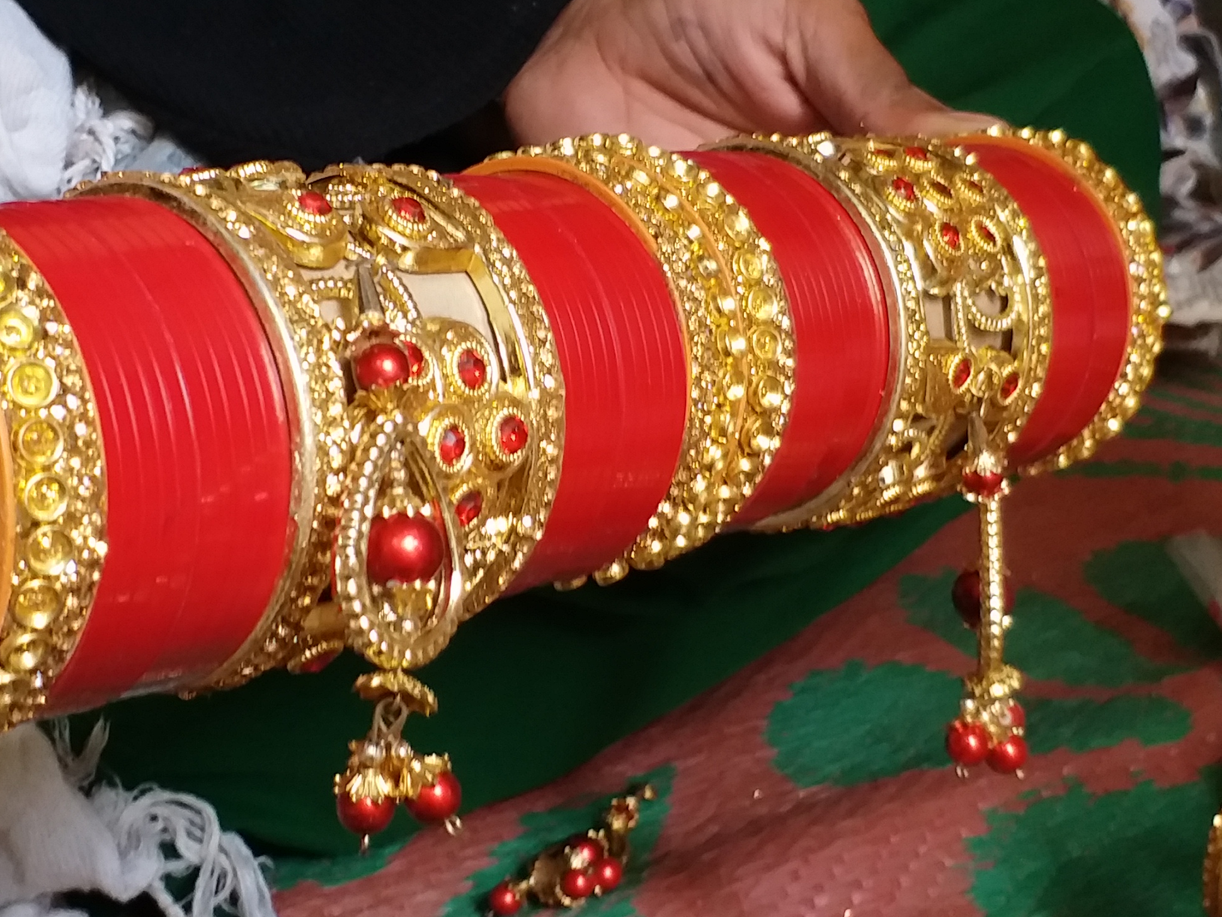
The gold bangle at (x=704, y=321) lies at roughly 36.2 cm from the camera.
The stack of red bangles at (x=368, y=414) is at a depth of 31.2 cm.
Seen from the camera, the red bangle at (x=167, y=437) lies at a depth of 29.7 cm.
Pixel (x=114, y=345) lies at roughly 29.6 cm from the camera.
